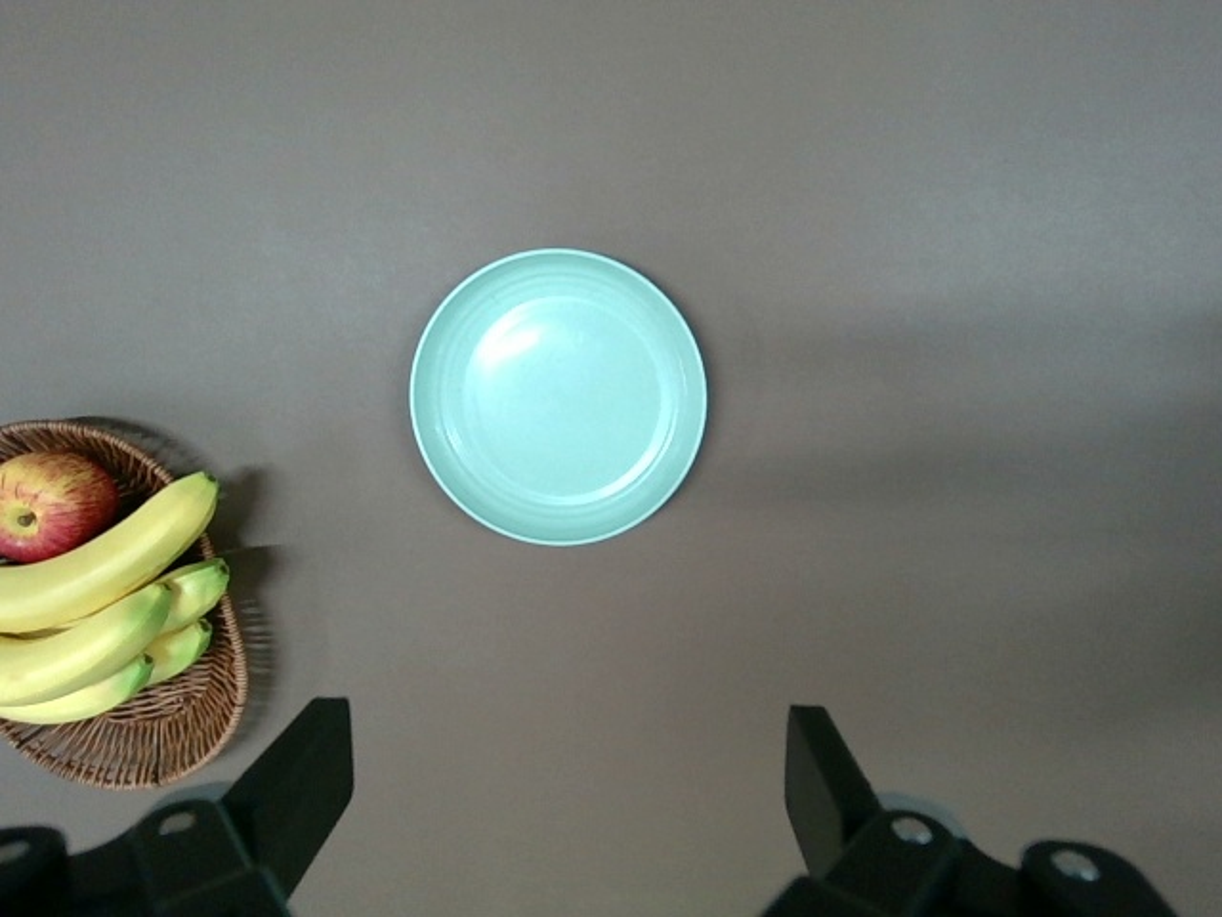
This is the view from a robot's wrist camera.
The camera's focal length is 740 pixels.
- What distance separates the brown wicker basket from the camera?
[a] 117 millimeters
[b] 560 millimeters
[c] 256 millimeters
- b
- Determine the physical width of the mint-green plate.
[a] 198 millimeters
[b] 378 millimeters
- a
- Please tell me the depth of the red-yellow apple as seen from the camera.
[a] 1951 millimeters
[b] 954 millimeters
[c] 467 millimeters
- c
